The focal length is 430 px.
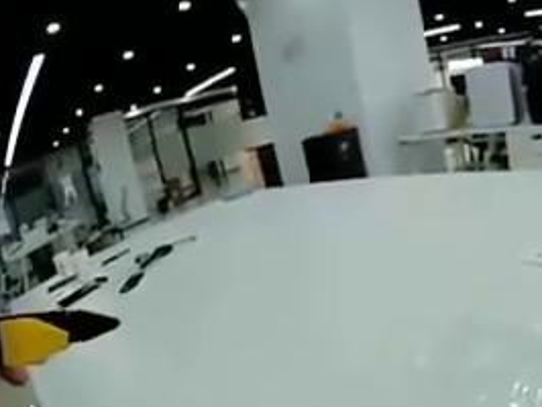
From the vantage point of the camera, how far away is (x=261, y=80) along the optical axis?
11.613 ft

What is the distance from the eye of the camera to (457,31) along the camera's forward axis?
5874 millimetres

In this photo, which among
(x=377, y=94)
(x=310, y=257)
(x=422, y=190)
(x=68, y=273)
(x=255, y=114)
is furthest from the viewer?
(x=255, y=114)

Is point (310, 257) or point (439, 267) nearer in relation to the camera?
point (439, 267)

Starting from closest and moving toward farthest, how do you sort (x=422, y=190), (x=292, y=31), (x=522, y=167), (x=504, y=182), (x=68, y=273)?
(x=504, y=182)
(x=422, y=190)
(x=68, y=273)
(x=522, y=167)
(x=292, y=31)

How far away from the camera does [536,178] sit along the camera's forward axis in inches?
36.19

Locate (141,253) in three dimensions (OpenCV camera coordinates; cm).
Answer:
(-43.0, 14.4, 136.5)

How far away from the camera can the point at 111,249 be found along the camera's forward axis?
168.5 cm

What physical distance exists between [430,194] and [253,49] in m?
2.906

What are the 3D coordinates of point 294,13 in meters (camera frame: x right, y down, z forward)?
(0.085, -1.472, 3.119)

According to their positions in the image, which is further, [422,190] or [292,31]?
[292,31]

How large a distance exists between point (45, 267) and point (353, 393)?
17.351ft

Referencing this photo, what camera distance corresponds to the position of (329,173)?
2.975 metres

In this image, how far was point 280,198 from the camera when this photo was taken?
1543mm

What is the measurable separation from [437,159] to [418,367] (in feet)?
10.642

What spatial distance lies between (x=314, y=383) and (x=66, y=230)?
5.280m

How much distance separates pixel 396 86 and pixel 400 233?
2.578 m

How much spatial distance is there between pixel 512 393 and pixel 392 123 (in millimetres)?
2925

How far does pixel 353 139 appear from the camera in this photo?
2.912 metres

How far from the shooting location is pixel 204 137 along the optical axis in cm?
681.9

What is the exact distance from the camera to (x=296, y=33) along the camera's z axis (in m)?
3.151

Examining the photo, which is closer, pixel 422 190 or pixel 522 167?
pixel 422 190

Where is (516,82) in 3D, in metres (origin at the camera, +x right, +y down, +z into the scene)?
(1.433, -0.812, 2.272)
